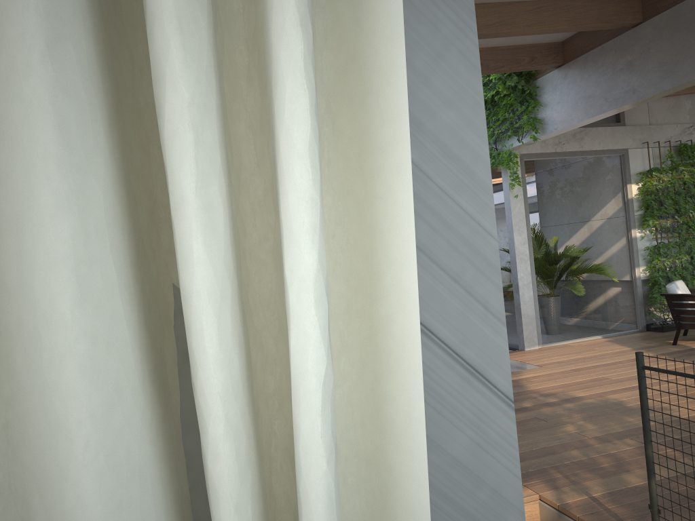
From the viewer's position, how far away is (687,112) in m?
9.05

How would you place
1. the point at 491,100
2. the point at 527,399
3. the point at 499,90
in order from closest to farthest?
the point at 527,399 < the point at 499,90 < the point at 491,100

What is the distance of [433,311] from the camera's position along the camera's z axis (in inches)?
30.1

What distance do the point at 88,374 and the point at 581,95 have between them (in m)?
6.93

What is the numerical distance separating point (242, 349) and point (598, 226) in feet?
28.9

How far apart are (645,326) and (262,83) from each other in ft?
30.4

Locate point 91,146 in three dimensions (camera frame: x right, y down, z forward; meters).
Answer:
(-0.21, -0.10, 0.50)

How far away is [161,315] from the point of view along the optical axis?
65 cm

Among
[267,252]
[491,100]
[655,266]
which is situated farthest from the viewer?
[655,266]

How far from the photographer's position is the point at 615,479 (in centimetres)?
357

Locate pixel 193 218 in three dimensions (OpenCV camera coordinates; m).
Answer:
(-0.13, -0.04, 0.52)

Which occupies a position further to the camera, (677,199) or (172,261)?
(677,199)

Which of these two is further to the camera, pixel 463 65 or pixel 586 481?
pixel 586 481

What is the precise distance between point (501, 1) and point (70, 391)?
5.54 meters

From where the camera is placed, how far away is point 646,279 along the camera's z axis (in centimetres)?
883

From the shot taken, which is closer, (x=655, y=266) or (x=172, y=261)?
(x=172, y=261)

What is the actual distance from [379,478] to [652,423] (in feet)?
15.1

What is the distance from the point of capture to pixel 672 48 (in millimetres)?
5378

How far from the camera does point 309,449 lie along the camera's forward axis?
21.6 inches

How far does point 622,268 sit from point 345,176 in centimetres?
893

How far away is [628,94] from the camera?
5.92 metres

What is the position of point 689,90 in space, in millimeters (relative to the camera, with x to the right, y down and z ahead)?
(4765, -2371, 8393)

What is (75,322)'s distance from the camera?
486 millimetres
